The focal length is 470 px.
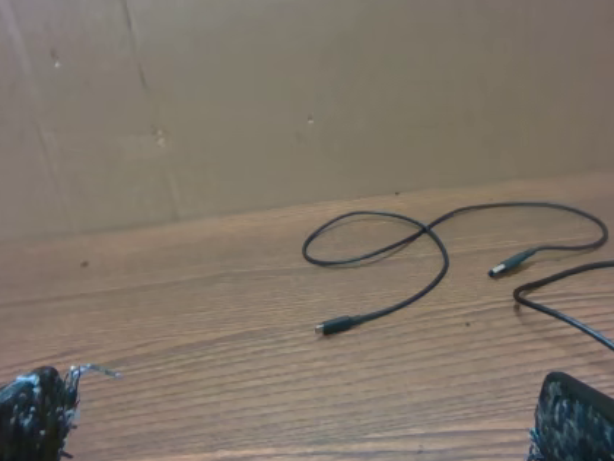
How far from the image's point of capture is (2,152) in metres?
0.61

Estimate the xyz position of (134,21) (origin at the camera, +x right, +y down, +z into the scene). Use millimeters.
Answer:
(-200, -243, 542)

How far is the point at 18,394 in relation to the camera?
3.09 inches

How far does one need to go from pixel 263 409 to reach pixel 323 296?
136 millimetres

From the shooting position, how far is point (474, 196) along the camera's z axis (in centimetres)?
59.3

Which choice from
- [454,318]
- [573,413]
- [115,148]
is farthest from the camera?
[115,148]

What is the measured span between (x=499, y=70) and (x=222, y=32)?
33.5 cm

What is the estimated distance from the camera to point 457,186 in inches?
24.72

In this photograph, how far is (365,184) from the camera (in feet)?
2.06

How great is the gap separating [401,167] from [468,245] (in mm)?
168

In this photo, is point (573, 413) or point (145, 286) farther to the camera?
point (145, 286)

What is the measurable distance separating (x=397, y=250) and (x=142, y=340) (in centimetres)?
26.6

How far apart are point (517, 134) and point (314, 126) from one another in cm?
26.0

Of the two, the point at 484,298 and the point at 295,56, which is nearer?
the point at 484,298

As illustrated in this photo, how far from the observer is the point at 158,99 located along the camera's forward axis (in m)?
0.58

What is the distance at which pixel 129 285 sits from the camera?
1.682ft

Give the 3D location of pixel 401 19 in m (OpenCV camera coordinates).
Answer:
(0.110, -0.245, 0.542)

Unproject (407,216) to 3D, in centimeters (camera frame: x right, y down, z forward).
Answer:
(12.1, -1.7, 56.7)

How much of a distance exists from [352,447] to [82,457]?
0.18 m

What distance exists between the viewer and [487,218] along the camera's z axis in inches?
21.16

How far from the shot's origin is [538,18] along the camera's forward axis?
541 millimetres

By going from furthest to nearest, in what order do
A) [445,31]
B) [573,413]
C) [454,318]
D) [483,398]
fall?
[445,31], [454,318], [483,398], [573,413]

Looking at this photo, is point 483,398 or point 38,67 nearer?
point 483,398
